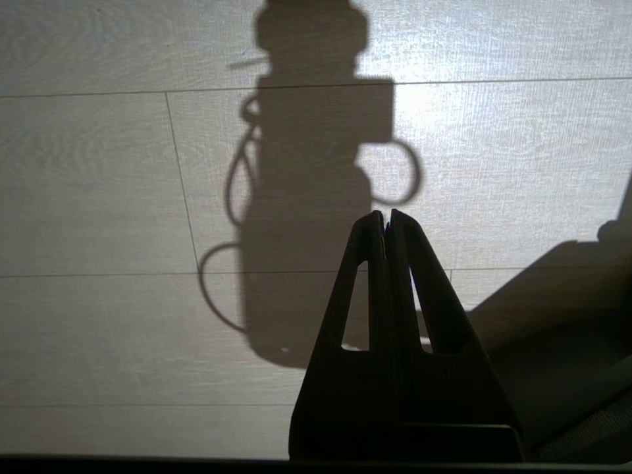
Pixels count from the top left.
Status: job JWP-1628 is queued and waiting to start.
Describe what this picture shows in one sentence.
A black gripper with its fingers together points over a pale wood-look plank floor, where a dark shadow of a robot arm with looping cables is cast.
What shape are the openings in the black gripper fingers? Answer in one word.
Triangular
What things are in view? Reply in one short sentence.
A black gripper, a pale plank floor, dark shadows and a dark object at the lower right are in view.
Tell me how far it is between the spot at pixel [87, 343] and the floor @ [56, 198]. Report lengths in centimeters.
A string stretched from the spot at pixel [87, 343] to the floor @ [56, 198] would measure 19.1 centimeters.
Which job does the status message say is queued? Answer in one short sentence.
The queued job is JWP-1628.
